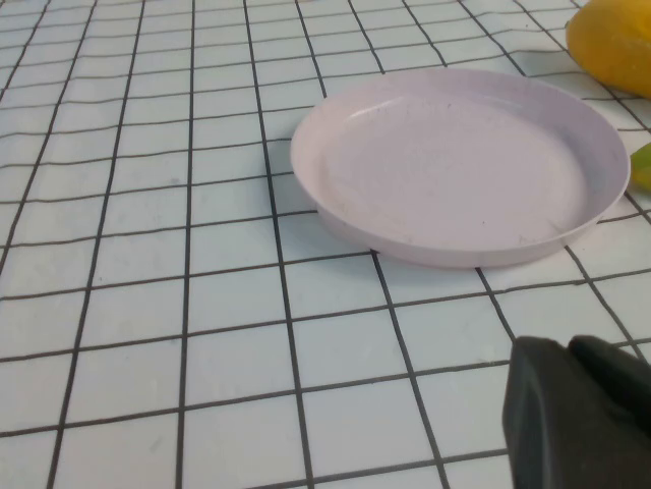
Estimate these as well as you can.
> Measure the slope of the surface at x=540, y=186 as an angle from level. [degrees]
around 0°
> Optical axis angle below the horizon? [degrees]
around 41°
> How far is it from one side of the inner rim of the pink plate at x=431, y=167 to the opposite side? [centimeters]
around 17 cm
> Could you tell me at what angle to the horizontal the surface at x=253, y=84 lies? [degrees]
around 0°
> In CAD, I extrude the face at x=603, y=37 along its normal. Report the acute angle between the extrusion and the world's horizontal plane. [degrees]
around 16°
